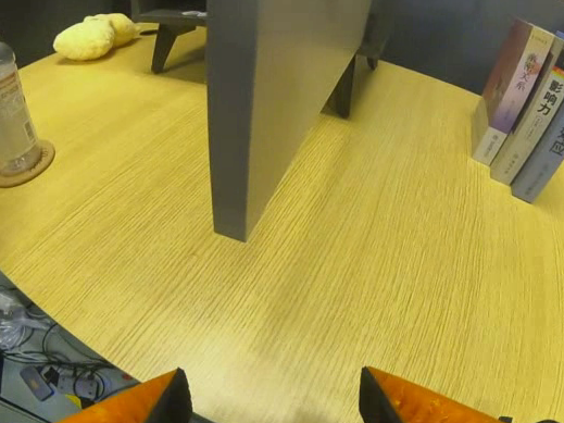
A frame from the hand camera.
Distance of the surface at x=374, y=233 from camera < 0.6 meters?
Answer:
yes
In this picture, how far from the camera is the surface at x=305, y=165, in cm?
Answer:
Around 36.6 centimeters.
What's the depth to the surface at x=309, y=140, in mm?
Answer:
The depth is 402 millimeters.
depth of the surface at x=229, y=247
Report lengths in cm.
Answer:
Depth: 27.7 centimeters.
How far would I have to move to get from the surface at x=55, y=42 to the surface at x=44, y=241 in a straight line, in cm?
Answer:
About 52.9 centimeters apart.
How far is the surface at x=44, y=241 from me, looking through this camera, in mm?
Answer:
258 millimeters from the camera.
